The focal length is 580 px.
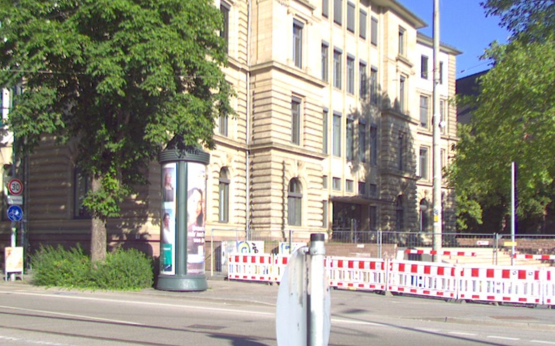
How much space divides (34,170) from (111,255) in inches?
402

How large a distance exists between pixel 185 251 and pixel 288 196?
17.2 meters

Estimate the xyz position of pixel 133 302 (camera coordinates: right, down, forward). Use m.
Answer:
(-3.91, 3.43, 15.37)

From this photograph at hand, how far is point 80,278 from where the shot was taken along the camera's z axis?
18.4 meters

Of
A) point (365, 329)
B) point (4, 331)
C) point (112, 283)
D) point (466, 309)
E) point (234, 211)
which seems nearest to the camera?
point (4, 331)

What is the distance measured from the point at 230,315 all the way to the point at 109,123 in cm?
1027

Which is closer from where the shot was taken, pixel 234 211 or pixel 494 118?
pixel 494 118

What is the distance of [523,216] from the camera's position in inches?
2807

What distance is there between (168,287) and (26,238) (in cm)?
1342

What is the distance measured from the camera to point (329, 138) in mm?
39458

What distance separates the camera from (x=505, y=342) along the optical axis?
31.2 ft

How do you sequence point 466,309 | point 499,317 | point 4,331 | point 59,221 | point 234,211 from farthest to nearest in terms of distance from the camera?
1. point 234,211
2. point 59,221
3. point 466,309
4. point 499,317
5. point 4,331

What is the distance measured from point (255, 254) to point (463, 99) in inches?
538

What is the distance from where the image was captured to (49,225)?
90.2ft

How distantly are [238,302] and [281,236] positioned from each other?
17.6m

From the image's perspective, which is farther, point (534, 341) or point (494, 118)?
point (494, 118)

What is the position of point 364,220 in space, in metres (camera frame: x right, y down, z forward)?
(6.25, 3.40, 43.10)

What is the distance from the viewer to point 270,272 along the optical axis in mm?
25262

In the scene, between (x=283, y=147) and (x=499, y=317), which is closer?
(x=499, y=317)

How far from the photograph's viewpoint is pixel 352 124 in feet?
139

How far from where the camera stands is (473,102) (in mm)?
31964

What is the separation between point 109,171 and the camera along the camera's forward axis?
61.3 ft

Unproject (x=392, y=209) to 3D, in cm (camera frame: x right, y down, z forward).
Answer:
(864, 273, 4533)
